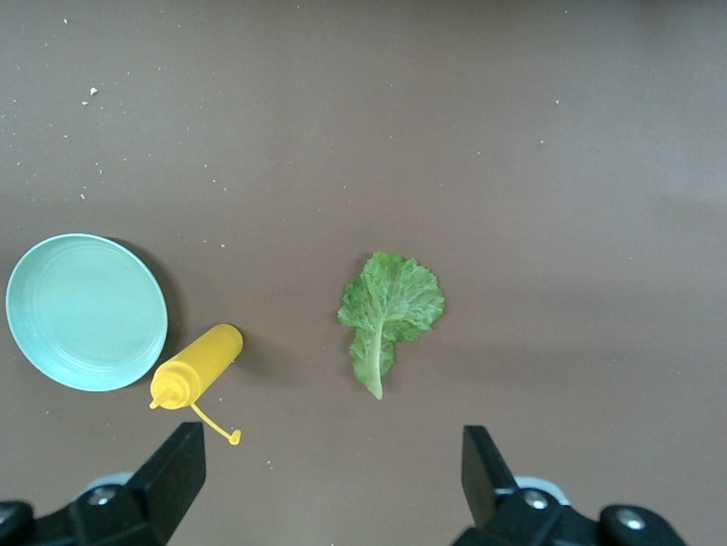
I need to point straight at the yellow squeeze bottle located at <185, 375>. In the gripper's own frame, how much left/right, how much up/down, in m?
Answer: The in-plane displacement from the gripper axis to the yellow squeeze bottle located at <185, 375> amounts to 0.156 metres left and 0.063 metres down.
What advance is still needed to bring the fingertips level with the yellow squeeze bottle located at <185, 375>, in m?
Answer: For the fingertips to be even with the yellow squeeze bottle located at <185, 375>, the arm must advance 0.242 metres.
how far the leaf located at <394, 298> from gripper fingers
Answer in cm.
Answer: From the fingertips, the distance to the leaf located at <394, 298> comes to 36.2 centimetres.
